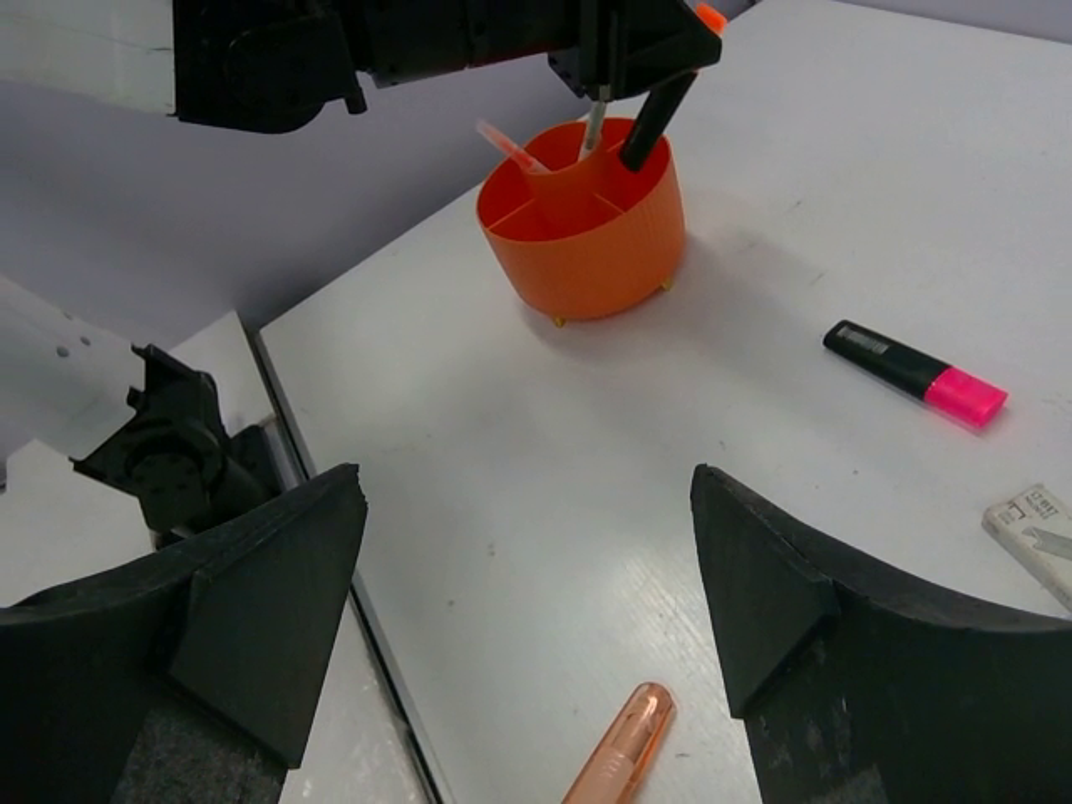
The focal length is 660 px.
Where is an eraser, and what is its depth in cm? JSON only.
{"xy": [620, 746], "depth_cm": 31.3}
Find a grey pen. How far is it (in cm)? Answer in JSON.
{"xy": [592, 126], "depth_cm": 42.4}
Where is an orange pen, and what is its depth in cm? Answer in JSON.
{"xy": [508, 148], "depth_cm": 44.0}
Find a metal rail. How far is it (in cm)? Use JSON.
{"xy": [377, 644], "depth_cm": 40.5}
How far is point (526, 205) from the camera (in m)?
0.475
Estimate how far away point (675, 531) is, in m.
0.385
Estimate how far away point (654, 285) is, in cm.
48.6
